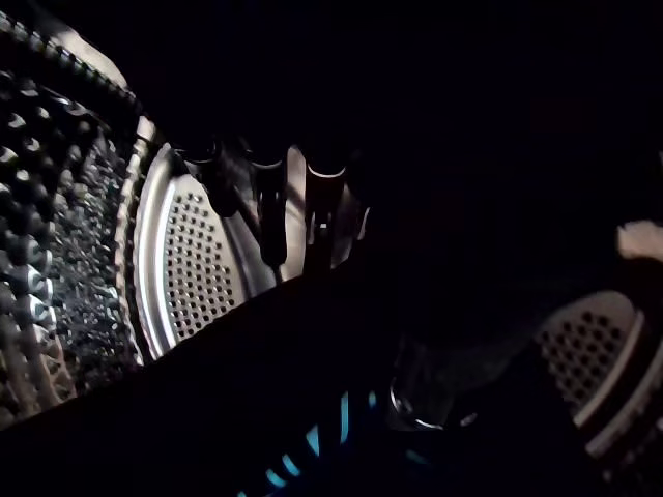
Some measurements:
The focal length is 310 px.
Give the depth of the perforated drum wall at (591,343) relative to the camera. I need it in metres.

0.32 metres

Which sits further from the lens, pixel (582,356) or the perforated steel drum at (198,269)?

the perforated steel drum at (198,269)

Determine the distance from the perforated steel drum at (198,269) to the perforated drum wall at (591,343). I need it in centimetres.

47 centimetres

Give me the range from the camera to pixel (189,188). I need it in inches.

16 inches

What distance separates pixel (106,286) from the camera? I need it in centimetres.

36 centimetres

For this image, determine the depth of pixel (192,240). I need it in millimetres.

422 millimetres

